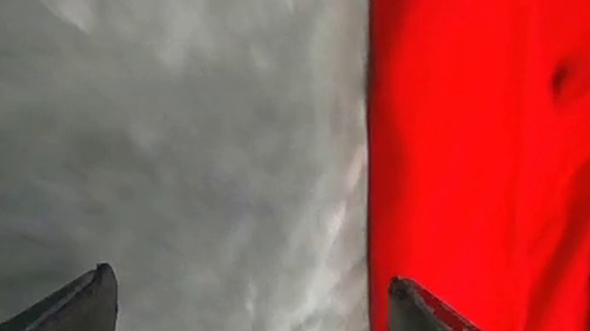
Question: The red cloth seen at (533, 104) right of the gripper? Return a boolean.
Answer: true

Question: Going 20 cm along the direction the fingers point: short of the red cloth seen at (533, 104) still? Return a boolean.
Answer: false

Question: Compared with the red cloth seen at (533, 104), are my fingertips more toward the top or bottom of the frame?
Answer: bottom

